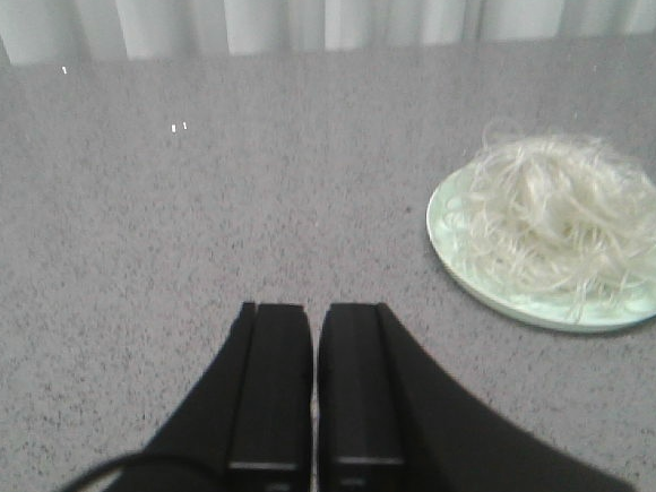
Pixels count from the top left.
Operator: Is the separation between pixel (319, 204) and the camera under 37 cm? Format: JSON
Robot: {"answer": false}
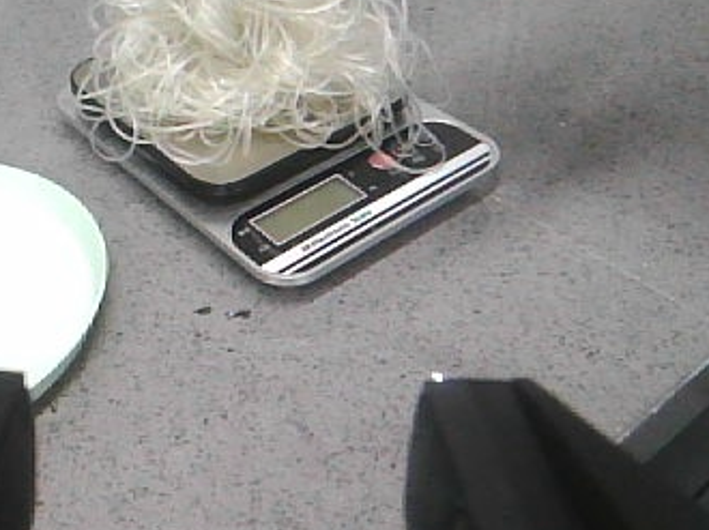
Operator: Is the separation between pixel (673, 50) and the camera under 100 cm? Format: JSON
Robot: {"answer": true}
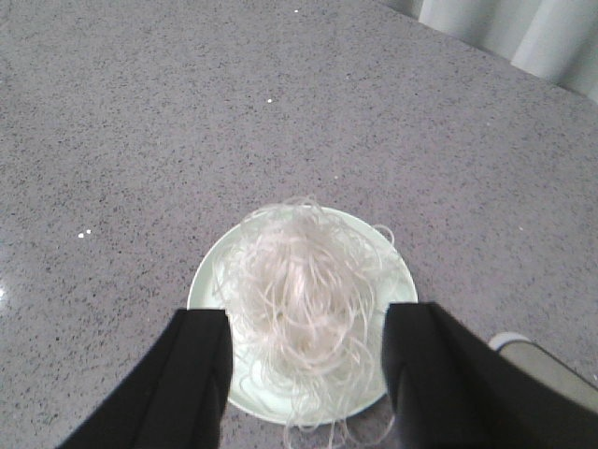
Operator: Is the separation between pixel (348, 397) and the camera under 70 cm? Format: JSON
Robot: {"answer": true}
